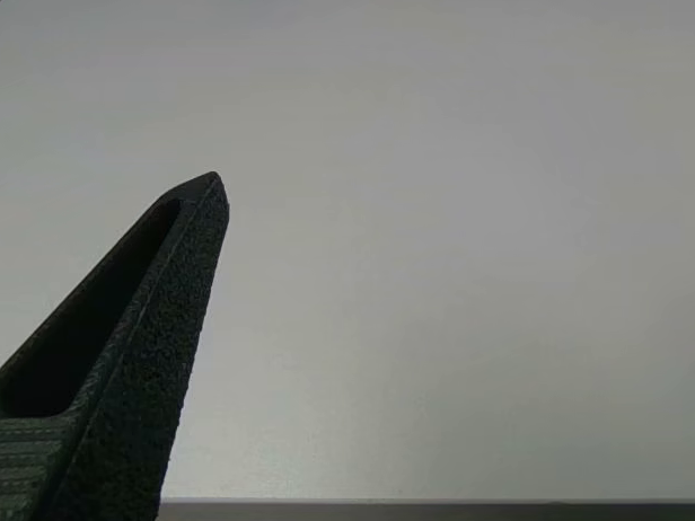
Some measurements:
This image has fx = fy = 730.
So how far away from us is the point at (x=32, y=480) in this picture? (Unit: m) 0.074
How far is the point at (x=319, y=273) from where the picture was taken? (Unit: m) 0.307
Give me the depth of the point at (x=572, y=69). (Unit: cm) 37.1
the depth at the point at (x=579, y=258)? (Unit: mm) 291
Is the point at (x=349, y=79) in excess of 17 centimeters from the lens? Yes.
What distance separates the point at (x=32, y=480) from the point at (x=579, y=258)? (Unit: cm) 25.1
